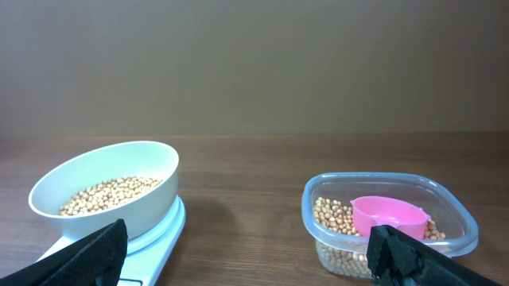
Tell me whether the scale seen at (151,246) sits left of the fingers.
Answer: Yes.
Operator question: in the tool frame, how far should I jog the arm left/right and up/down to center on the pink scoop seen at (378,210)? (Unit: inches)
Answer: 6 in right, then 5 in down.
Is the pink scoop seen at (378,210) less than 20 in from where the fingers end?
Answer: Yes.
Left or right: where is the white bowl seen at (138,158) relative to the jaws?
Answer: Left.
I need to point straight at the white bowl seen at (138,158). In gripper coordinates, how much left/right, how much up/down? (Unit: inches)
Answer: 7 in left, then 5 in down.
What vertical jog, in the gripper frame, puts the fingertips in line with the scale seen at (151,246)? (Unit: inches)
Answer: 7 in down.
